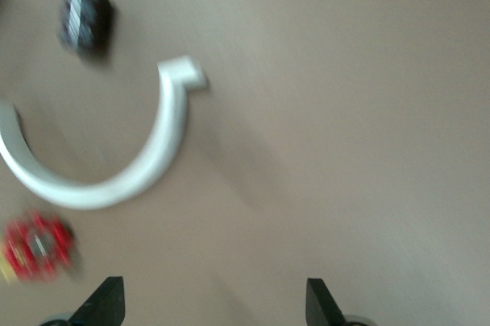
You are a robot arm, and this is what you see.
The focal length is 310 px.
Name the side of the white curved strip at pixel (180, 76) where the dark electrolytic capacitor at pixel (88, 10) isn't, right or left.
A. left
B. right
B
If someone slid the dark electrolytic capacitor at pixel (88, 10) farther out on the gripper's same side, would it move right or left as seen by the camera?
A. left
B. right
A
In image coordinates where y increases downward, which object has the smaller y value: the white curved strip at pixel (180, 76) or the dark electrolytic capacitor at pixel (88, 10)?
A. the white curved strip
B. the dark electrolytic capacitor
B
